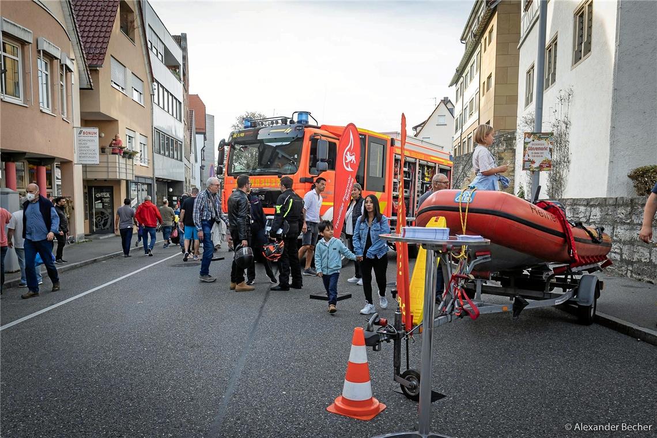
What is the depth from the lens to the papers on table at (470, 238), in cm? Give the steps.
Edge pixels: (457, 237), (483, 239)
Real span parallel to the image plane ~ 16.6 cm
Span in the image = sqrt((483 - 457)**2 + (239 - 237)**2) = 26 px
Focal length ~ 500 px
Depth = focal length * real span / span in the image = 500 * 16.6 / 26 = 319.2 cm
